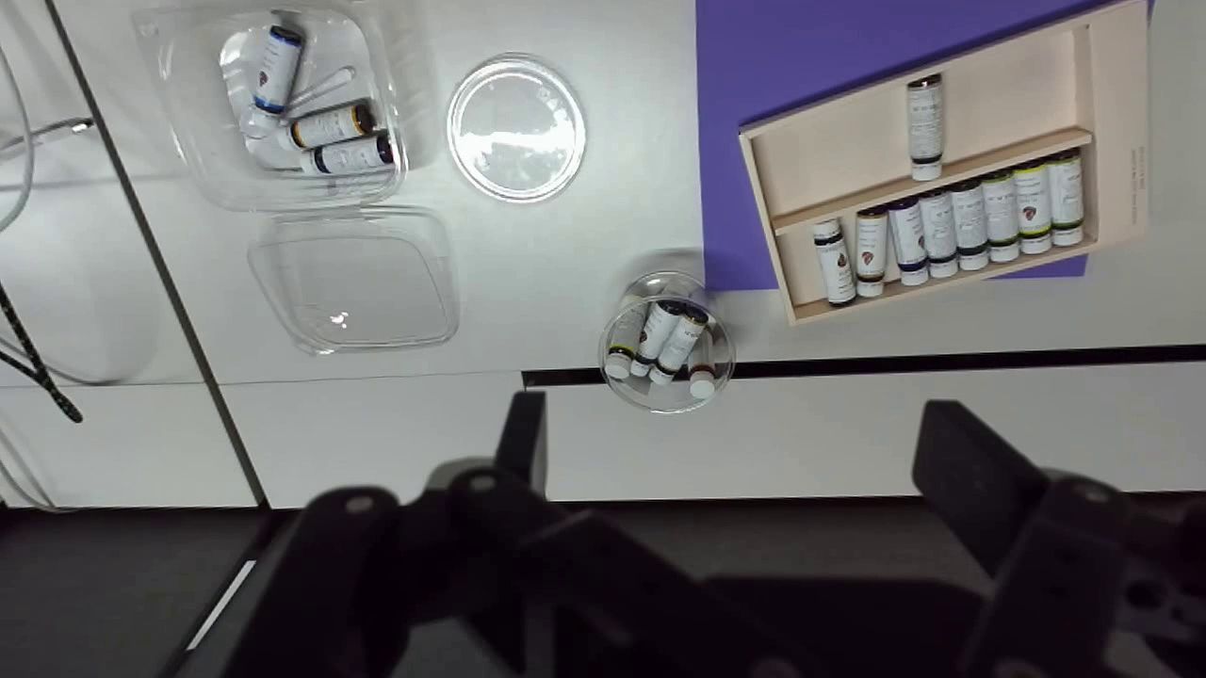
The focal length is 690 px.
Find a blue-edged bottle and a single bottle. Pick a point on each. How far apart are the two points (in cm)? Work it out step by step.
Blue-edged bottle: pixel (280, 69), depth ≈ 56.4 cm
Single bottle: pixel (925, 126), depth ≈ 53.3 cm
Difference across the image ≈ 51.5 cm
Depth difference = 56.4 - 53.3 = 3.1 cm
Straight-line distance = √(difference across the image² + depth difference²) = √(51.5² + 3.1²) = 51.6 cm
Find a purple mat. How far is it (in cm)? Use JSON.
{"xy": [791, 56], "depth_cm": 53.9}
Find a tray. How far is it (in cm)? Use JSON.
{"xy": [1018, 99], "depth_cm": 53.6}
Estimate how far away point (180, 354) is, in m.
0.73
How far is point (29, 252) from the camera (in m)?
0.69
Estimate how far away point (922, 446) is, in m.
0.16
